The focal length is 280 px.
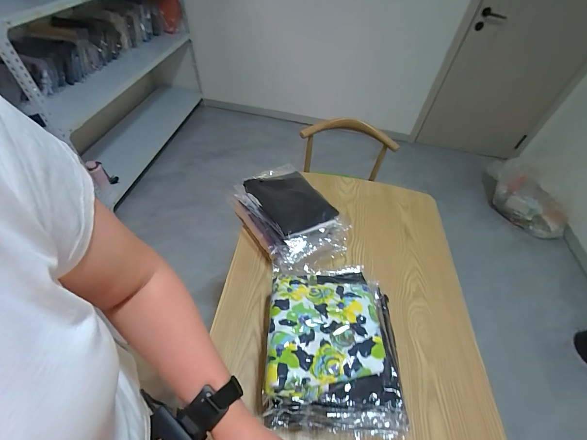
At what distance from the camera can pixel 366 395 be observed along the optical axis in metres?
0.44

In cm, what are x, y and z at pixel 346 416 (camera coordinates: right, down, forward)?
(8.1, 30.1, 43.4)

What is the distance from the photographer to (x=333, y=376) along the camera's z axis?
1.471 ft

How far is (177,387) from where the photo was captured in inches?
11.98

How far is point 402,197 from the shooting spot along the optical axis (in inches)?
36.09

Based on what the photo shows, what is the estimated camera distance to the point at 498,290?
1.74m

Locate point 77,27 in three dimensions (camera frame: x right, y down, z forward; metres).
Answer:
(-1.154, -1.030, 1.515)

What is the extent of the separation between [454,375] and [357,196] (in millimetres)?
541

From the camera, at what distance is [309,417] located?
0.47 metres

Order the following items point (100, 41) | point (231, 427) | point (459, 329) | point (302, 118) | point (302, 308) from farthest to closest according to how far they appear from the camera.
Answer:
point (302, 118), point (100, 41), point (459, 329), point (302, 308), point (231, 427)

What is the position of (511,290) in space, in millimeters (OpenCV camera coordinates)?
(1339, 431, 1738)

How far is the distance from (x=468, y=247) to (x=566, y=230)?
0.63 metres

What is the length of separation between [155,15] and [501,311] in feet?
9.79

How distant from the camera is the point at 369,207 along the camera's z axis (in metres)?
0.90

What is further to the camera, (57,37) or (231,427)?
(57,37)

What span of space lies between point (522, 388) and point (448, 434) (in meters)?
1.33

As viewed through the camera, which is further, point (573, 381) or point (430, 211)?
point (573, 381)

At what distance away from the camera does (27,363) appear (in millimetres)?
149

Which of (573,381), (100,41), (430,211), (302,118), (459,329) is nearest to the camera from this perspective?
(459,329)

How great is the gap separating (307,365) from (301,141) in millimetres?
2234

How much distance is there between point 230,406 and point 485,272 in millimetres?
2022

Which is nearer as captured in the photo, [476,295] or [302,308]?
[302,308]

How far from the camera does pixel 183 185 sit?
203.1 cm
